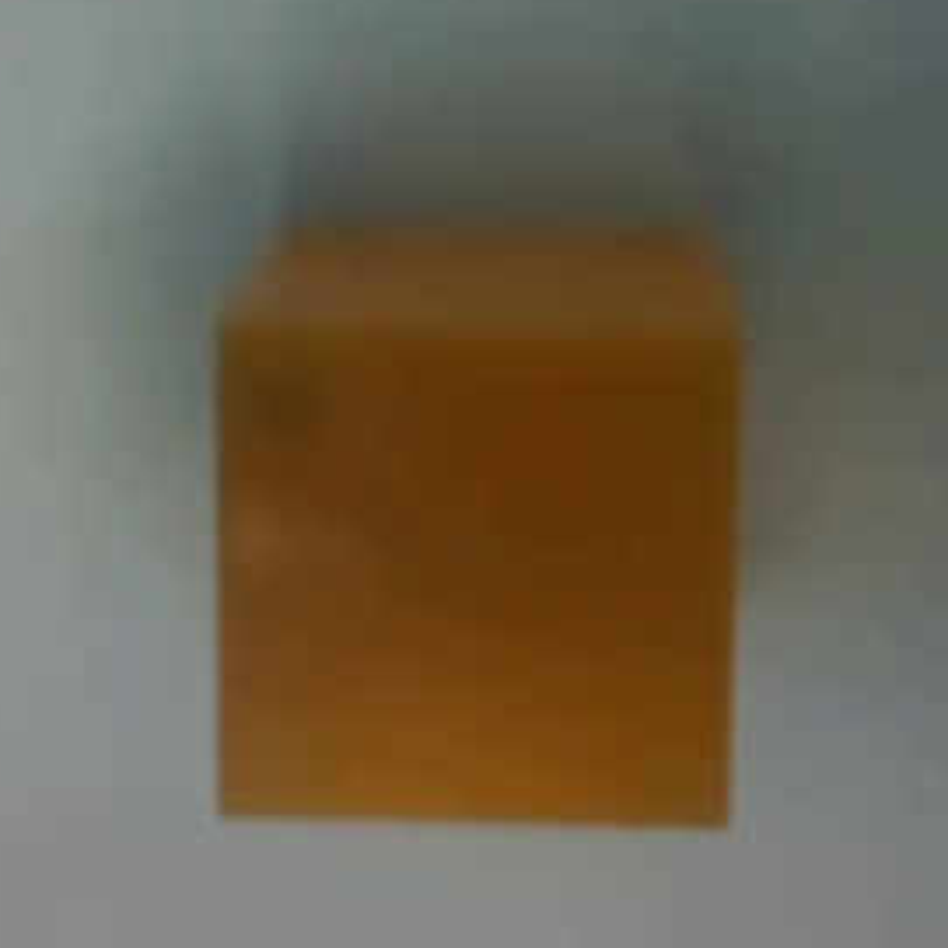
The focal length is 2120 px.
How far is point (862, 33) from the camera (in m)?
0.192
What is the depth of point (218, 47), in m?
0.194
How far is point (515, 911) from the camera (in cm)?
20.4
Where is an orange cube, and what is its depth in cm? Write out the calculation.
Location: (480, 522)
Edges: (218, 526), (736, 526)
Size in the image = 736 - 218 = 518 px
Real size ≈ 3.8 cm
Depth = focal length · real size / size in the image = 2120 · 3.8 / 518 = 15.6 cm
